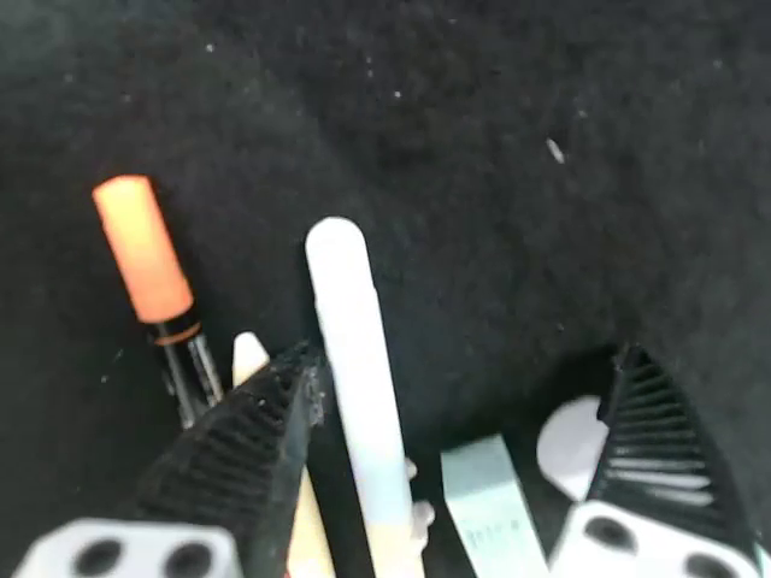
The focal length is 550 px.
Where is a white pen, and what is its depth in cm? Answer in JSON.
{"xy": [355, 399], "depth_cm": 11.4}
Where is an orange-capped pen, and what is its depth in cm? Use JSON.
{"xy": [146, 247], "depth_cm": 10.4}
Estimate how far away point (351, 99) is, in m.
0.101
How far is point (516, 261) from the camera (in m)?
0.113
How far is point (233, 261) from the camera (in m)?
0.113
